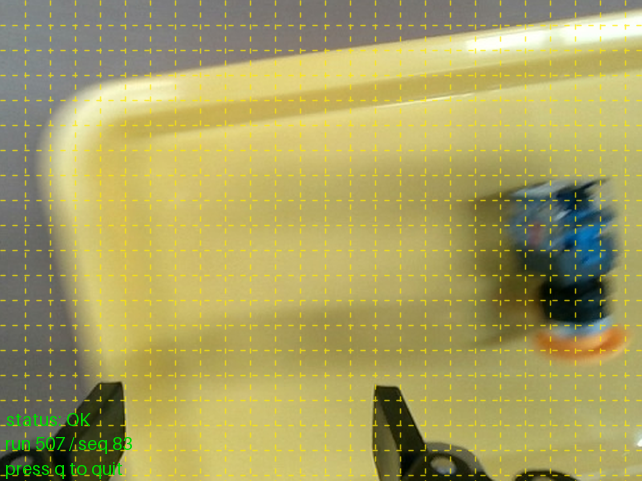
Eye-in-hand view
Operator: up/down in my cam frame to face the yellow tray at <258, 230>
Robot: Up.
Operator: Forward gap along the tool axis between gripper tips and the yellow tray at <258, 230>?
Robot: About 82mm.
